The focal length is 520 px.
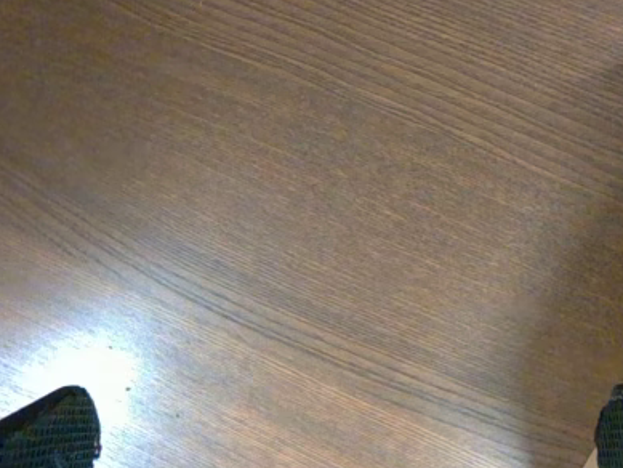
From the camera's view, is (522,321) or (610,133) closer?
(610,133)

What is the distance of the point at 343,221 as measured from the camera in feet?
1.079

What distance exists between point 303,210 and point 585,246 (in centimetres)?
17.2

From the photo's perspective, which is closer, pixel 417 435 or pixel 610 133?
pixel 610 133

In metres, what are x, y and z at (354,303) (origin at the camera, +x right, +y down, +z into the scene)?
(0.029, 0.045, 0.334)

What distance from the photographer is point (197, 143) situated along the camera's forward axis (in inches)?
13.68

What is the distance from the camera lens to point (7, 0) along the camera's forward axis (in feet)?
1.216

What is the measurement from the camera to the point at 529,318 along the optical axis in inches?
12.06

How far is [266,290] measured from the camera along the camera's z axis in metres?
0.349

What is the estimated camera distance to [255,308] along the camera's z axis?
35.2 centimetres

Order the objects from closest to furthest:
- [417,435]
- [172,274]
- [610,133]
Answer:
[610,133] → [417,435] → [172,274]

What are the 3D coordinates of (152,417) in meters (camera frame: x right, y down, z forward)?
(-0.112, 0.131, 0.384)

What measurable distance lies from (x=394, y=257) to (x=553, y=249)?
0.312 ft

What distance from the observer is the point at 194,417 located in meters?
0.375

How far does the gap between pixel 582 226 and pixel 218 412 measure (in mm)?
269

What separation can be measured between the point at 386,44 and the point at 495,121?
8.0cm

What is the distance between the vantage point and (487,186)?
0.994 ft

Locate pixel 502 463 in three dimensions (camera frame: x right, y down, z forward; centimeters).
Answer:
(12.2, 14.7, 32.2)

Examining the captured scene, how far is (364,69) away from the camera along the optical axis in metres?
0.313

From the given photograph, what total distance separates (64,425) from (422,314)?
260 millimetres

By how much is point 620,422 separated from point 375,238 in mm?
243

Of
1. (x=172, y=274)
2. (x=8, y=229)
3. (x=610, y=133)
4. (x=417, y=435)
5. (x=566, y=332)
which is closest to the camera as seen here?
(x=610, y=133)

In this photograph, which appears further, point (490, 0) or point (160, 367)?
point (160, 367)
